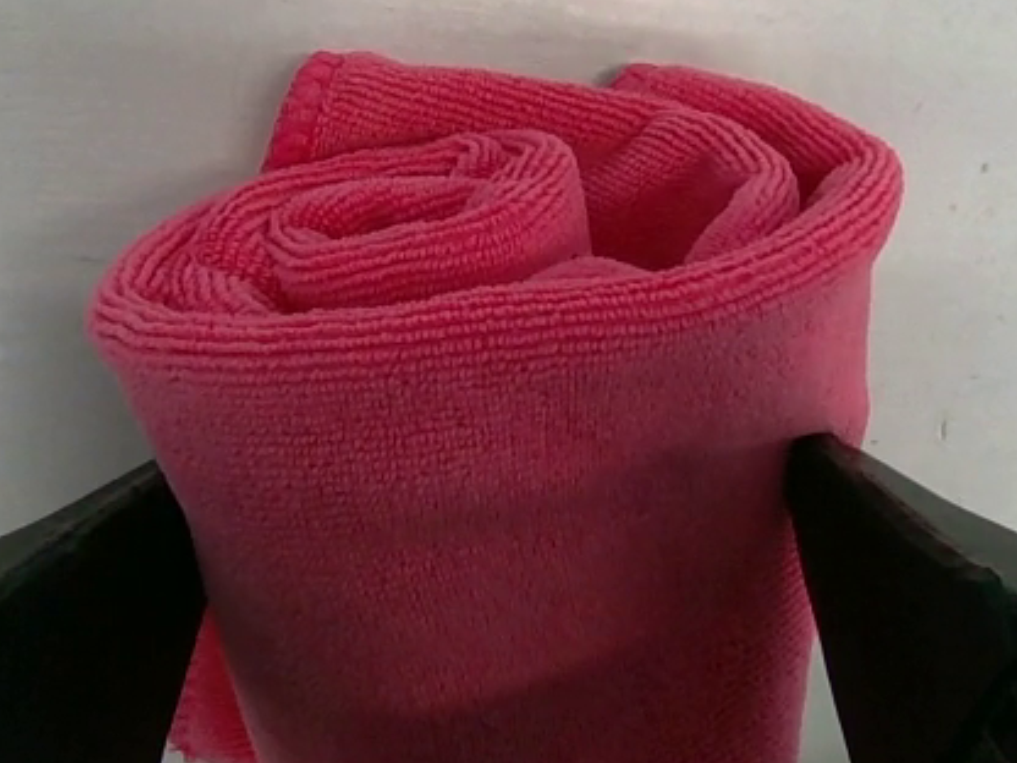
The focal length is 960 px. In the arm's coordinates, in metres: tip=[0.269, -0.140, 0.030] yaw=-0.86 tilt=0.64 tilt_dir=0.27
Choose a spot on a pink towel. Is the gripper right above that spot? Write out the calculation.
Pink towel: pixel (475, 375)
Where the gripper would land: (510, 448)
Offset right in the picture ≈ -0.015 m
Offset up in the picture ≈ 0.027 m
Picture right, in the arm's axes = (cos(yaw), sin(yaw)) = (cos(-0.86), sin(-0.86)) = (0.652, -0.758)
Picture up, in the arm's axes = (-sin(yaw), cos(yaw)) = (0.758, 0.652)
Move = offset right × picture right + offset up × picture up = -0.015 × (0.652, -0.758) + 0.027 × (0.758, 0.652) = (0.011, 0.029) m
Target = tip + move = (0.269, -0.140) + (0.011, 0.029) = (0.280, -0.111) m
Length of the move = √(0.011² + 0.029²) = 0.031 m
Lined up (within 0.02 m)? 0.031 ≥ 0.02, so no
